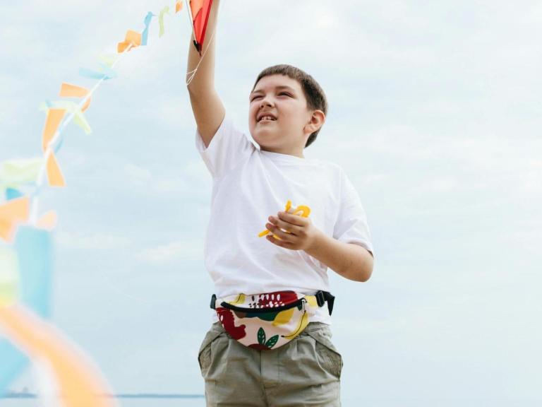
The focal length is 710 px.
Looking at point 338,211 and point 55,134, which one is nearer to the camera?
point 55,134

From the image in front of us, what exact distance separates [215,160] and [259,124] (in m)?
0.15

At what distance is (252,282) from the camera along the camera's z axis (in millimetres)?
1480

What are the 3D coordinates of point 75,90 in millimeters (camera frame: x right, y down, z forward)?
(-365, -211, 1314)

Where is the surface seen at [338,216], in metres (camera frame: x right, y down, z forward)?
(0.16, 0.03, 1.69)

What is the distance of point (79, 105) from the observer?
1.24 metres

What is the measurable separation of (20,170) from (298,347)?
2.44 feet

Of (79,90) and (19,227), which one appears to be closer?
(19,227)

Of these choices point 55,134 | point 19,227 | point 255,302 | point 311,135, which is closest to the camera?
point 19,227

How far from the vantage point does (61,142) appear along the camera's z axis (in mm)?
1115

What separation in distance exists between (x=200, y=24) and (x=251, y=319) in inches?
24.1

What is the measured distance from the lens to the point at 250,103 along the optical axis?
1.72m

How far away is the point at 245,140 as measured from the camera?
166 cm

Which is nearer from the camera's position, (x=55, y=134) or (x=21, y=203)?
(x=21, y=203)

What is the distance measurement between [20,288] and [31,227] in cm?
9

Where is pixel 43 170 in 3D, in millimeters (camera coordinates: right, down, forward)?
(-327, -47, 1012)

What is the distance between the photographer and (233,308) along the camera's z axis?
4.82 feet

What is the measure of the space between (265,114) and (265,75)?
13 centimetres

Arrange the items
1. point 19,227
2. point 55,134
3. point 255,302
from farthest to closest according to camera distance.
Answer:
point 255,302 → point 55,134 → point 19,227

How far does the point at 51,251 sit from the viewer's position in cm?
92

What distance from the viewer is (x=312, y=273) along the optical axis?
5.13 feet

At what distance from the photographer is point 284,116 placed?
169cm

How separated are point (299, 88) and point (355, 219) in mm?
365
